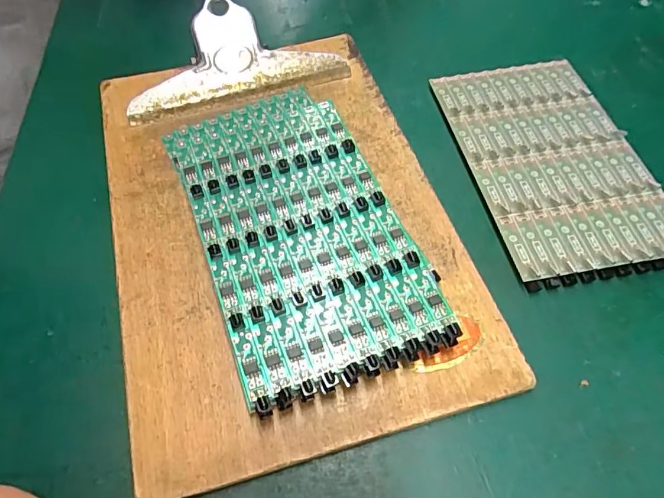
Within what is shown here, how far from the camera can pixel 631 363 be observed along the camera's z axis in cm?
17.9

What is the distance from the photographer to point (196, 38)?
9.39 inches

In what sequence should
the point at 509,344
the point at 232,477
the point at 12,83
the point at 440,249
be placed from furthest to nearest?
the point at 12,83, the point at 440,249, the point at 509,344, the point at 232,477

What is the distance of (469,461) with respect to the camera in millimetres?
160

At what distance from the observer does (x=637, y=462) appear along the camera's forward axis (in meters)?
0.16

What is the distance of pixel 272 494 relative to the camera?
6.00 inches

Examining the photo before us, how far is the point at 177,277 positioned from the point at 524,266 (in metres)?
0.15

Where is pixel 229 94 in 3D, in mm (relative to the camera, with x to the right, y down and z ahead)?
(-55, -82, 240)

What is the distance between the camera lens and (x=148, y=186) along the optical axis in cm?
21.2

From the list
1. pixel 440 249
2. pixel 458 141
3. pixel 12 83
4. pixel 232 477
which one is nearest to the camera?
pixel 232 477

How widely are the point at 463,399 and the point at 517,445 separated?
24 millimetres

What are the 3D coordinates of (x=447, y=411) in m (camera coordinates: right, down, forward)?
(0.041, 0.058, 0.163)

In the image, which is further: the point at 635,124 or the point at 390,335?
the point at 635,124

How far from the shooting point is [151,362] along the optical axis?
0.17 meters

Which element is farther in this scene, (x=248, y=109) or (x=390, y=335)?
(x=248, y=109)

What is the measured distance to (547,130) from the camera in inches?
9.30

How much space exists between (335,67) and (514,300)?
0.15m

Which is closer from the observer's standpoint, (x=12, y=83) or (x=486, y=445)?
(x=486, y=445)

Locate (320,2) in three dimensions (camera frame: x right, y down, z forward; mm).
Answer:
(-8, -166, 305)

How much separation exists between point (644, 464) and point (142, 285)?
0.644ft

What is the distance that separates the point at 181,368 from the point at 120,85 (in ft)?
0.55

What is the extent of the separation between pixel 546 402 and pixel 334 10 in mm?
262

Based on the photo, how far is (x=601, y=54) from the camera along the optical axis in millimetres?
276
